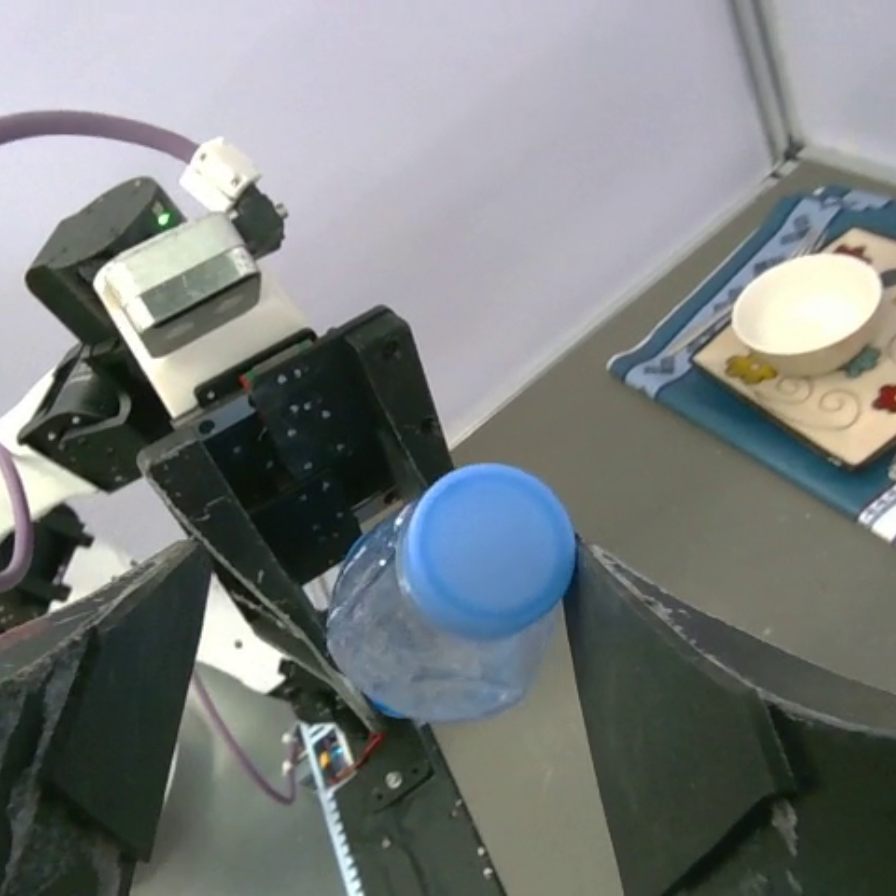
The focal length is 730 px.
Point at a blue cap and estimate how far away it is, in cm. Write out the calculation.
Location: (488, 551)
Edges: (402, 551), (574, 551)
Size in pixels = 574 - 402 = 172 px
Actual size ≈ 3.2 cm
Depth = focal length · actual size / size in pixels = 730 · 3.2 / 172 = 13.6 cm
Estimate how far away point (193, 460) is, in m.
0.242
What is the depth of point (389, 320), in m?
0.262
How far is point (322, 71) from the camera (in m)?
0.680
